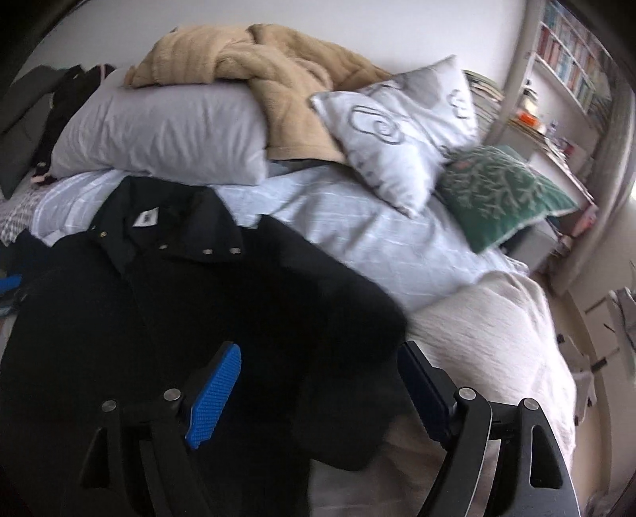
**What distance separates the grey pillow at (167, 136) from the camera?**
Approx. 0.392 meters.

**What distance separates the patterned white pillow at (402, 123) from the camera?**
Approx. 0.503 meters.

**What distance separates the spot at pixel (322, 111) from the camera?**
Approx. 0.458 meters.

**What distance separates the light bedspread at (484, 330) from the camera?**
Approx. 0.178 meters.

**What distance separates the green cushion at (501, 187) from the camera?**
Approx. 0.453 meters.

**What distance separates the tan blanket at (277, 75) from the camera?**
Approx. 0.388 meters.

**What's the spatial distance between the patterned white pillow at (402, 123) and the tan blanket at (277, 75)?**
Approx. 0.323 meters.

